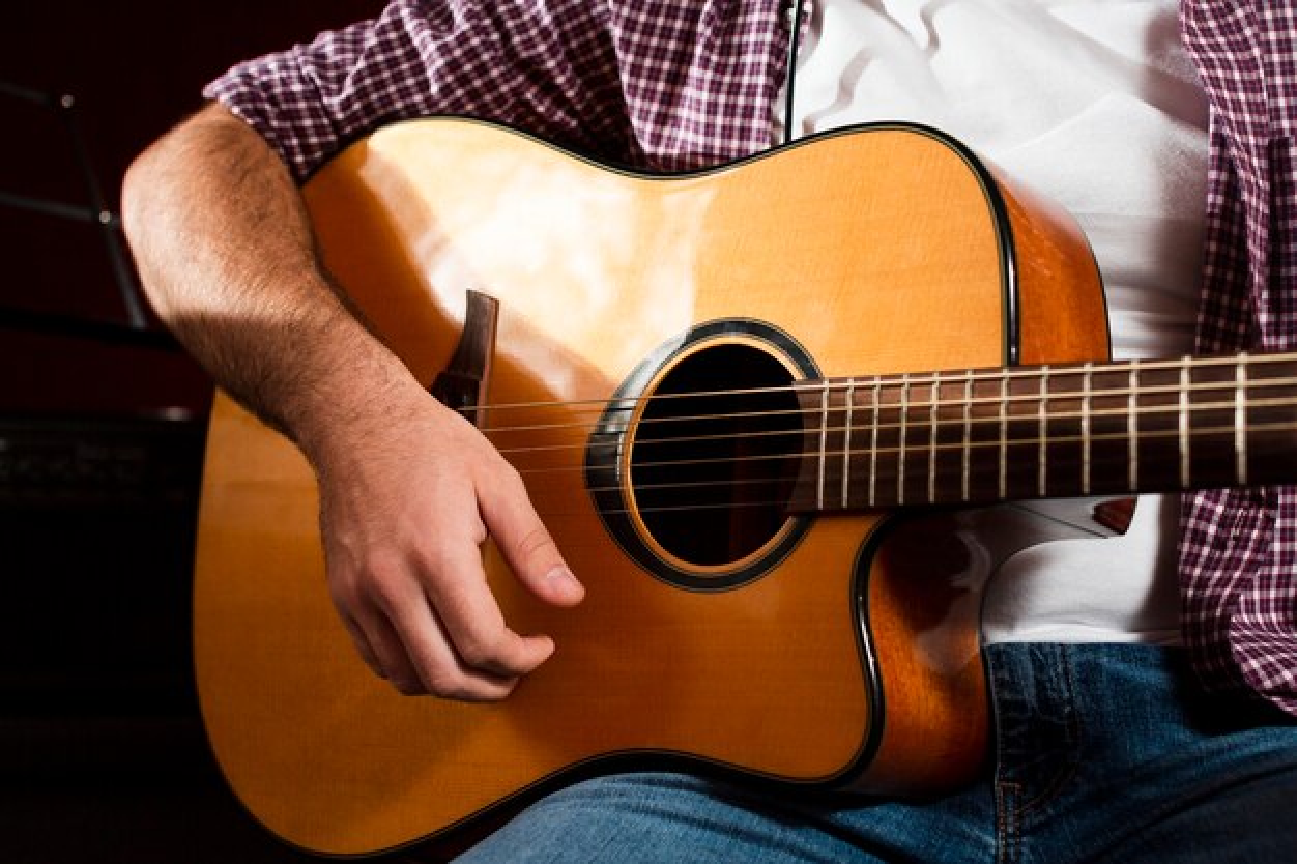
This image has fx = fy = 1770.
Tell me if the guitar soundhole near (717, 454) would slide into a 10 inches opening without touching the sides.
yes

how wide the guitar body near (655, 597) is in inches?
approx. 14.0 inches

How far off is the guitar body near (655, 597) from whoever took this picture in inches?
approx. 30.8 inches

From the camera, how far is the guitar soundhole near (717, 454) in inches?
approx. 32.0 inches

